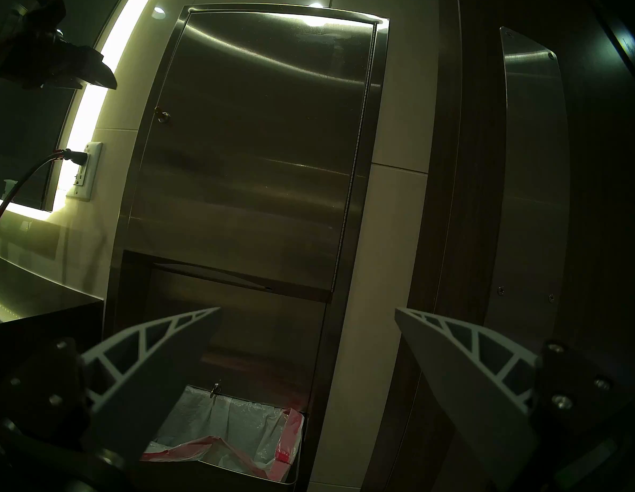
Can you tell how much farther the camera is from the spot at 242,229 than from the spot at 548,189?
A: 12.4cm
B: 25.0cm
B
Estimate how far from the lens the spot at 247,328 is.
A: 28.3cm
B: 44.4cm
B
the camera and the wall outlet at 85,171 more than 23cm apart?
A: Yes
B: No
A
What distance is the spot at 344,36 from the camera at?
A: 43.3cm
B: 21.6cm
A
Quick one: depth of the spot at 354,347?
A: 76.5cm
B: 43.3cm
B
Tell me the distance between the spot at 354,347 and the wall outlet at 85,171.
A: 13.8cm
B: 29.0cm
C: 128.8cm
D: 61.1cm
D
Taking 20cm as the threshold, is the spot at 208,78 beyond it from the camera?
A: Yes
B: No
A
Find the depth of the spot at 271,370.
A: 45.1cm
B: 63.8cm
A
